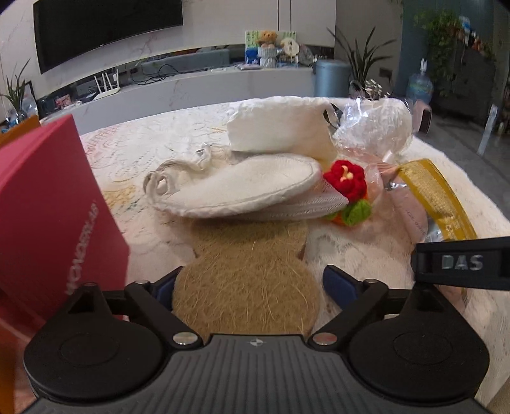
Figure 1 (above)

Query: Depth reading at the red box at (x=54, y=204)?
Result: ~8.3 cm
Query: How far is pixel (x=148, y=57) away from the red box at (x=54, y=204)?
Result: ~182.5 cm
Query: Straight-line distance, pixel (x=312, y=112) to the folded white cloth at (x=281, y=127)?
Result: ~3.2 cm
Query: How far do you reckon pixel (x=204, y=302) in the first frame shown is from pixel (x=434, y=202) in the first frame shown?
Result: ~15.6 cm
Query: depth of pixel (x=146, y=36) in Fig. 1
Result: ~121.6 cm
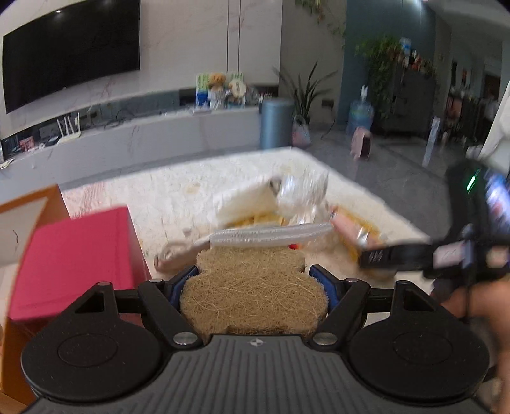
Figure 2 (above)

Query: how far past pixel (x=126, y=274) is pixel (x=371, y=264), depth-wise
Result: ~4.6 cm
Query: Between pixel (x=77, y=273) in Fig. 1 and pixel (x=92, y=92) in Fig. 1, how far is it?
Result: ~193.8 cm
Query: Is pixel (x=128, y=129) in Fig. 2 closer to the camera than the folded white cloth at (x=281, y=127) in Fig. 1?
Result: nope
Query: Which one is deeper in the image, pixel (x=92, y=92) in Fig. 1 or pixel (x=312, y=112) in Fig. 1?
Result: pixel (x=92, y=92) in Fig. 1
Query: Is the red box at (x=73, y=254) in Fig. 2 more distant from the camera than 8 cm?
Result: yep
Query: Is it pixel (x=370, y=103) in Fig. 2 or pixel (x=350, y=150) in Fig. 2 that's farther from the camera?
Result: pixel (x=370, y=103) in Fig. 2
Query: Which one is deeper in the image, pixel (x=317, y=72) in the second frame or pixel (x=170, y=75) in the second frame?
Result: pixel (x=317, y=72) in the second frame
